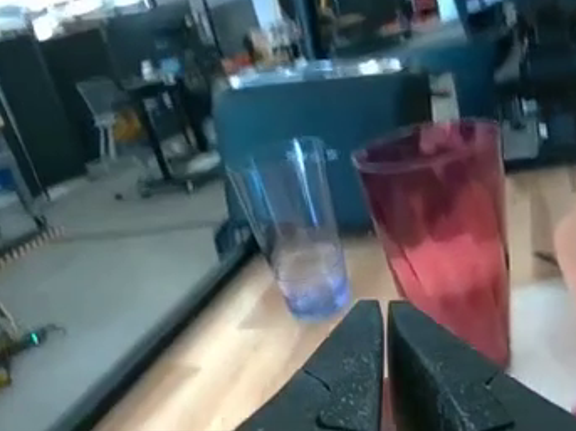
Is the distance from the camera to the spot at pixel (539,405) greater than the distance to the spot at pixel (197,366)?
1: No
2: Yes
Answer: 1
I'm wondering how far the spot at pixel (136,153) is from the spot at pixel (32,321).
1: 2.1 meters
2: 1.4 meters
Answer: 1
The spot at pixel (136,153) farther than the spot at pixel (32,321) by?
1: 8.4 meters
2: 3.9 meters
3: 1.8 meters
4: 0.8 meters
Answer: 3
